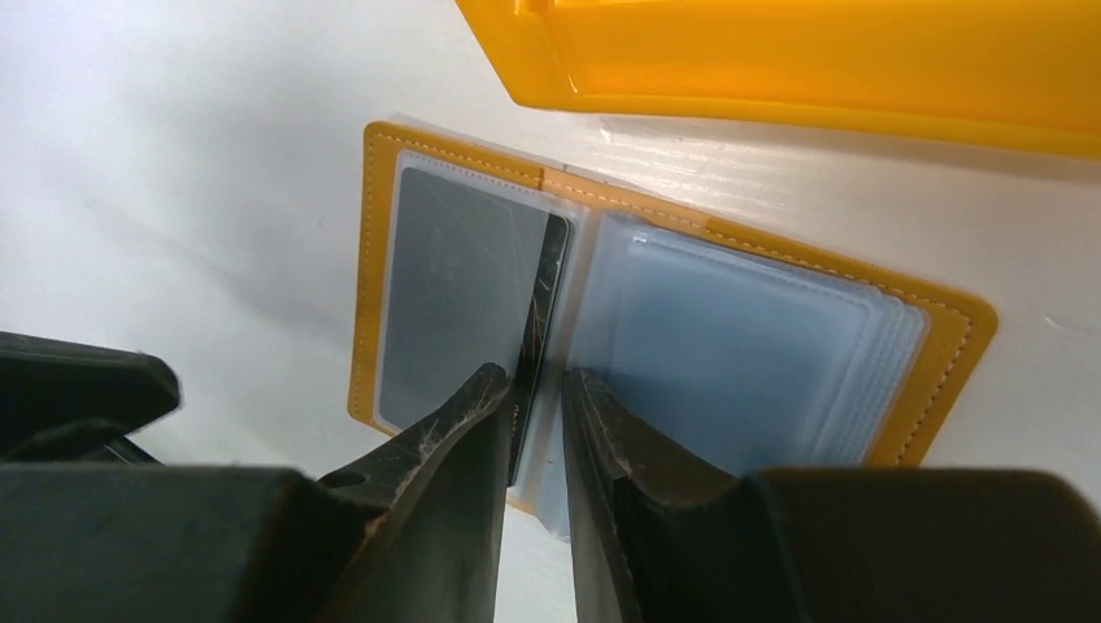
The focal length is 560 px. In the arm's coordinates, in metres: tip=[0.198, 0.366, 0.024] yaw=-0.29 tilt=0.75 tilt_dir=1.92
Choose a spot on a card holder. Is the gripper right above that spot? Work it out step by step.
Card holder: at (792, 356)
Where the gripper would land: (546, 370)
Error right in the picture ~ 0.061 m
Error up in the picture ~ 0.016 m
Picture right, in the arm's axes = (cos(yaw), sin(yaw)) = (cos(-0.29), sin(-0.29)) = (0.958, -0.286)
Picture up, in the arm's axes = (-sin(yaw), cos(yaw)) = (0.286, 0.958)
Move = error right * picture right + error up * picture up = 0.061 * (0.958, -0.286) + 0.016 * (0.286, 0.958) = (0.063, -0.002) m
New position = tip + move = (0.198, 0.366) + (0.063, -0.002) = (0.261, 0.364) m
Length of the move = sqrt(0.063**2 + (-0.002)**2) = 0.063 m
Lined up (within 0.02 m)? 0.063 >= 0.02, so no
